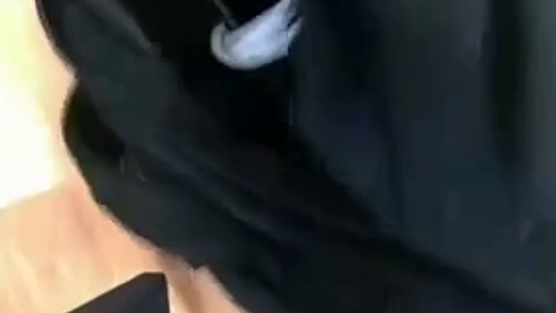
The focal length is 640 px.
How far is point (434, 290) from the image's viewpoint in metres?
0.208

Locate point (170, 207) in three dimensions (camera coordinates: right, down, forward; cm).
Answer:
(-3.3, 1.6, 20.3)

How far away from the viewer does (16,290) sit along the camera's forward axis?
219 mm

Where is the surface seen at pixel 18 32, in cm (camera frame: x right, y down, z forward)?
(-9.5, -4.5, 24.4)

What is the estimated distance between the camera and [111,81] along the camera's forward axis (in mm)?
185

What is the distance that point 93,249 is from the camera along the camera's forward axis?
0.753 ft

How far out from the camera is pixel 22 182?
0.752ft

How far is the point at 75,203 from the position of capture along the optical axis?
0.759 feet

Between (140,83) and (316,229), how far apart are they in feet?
0.229

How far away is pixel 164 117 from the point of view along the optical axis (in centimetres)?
18.9

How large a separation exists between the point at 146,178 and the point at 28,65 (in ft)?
0.250

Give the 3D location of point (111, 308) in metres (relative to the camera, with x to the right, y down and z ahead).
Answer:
(-0.023, 0.021, 0.088)

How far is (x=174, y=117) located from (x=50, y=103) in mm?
73

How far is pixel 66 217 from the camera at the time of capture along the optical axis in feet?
0.753

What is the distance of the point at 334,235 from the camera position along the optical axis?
0.670ft

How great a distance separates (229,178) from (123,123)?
0.035 metres
